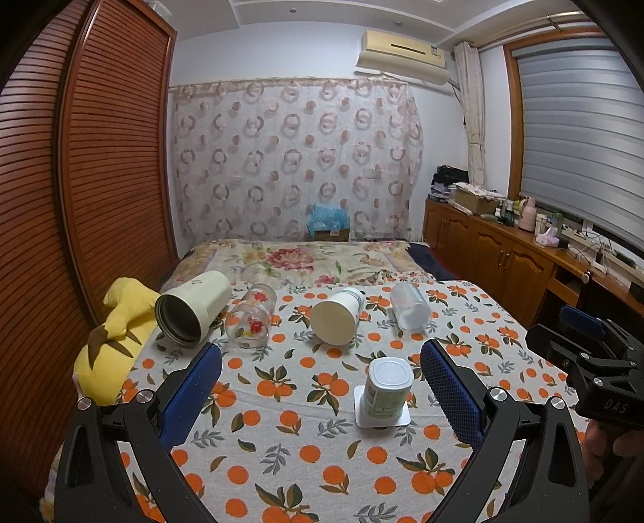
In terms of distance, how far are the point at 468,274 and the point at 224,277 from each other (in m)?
1.795

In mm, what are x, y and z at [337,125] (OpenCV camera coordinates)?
(142, -1303, 1897)

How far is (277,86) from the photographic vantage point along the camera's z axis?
1.682 m

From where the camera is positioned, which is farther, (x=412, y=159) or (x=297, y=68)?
(x=412, y=159)

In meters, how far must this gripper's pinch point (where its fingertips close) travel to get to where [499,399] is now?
0.094

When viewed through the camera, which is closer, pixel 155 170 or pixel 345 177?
pixel 155 170

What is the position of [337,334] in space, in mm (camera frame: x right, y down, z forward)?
(22, 86, 345)

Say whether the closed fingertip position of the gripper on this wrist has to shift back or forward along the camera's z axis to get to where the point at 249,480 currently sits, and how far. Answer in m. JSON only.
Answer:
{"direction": "forward", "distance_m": 0.034}

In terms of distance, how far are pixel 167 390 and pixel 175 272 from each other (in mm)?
1139

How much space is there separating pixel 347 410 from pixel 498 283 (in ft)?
5.151

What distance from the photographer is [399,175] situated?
209.2cm

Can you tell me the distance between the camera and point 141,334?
1.560 feet

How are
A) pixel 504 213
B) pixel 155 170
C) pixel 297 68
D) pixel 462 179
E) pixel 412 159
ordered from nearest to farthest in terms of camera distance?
pixel 155 170 < pixel 504 213 < pixel 297 68 < pixel 462 179 < pixel 412 159

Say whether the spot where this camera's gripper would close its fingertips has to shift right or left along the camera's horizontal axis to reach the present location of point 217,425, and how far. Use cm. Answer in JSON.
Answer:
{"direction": "left", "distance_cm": 11.5}

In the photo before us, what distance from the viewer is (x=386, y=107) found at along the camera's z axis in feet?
5.993

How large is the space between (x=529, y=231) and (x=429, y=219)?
43.09 inches

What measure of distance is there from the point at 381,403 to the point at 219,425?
0.581 ft

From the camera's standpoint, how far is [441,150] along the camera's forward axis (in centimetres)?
203.7

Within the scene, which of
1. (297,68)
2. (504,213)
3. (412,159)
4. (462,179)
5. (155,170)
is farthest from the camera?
(412,159)

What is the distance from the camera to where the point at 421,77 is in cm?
163.9

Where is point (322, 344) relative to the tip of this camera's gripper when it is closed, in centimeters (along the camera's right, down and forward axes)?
(0.1, 7.0, 22.4)

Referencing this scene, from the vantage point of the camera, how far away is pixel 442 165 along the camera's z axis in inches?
82.69

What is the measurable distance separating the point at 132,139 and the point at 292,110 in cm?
147.8

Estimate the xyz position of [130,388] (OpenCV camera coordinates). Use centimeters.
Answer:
(-26.1, 15.6, 23.4)

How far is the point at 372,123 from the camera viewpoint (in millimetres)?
1896

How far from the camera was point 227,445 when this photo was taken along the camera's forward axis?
0.648 ft

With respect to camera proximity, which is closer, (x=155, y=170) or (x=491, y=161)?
(x=155, y=170)
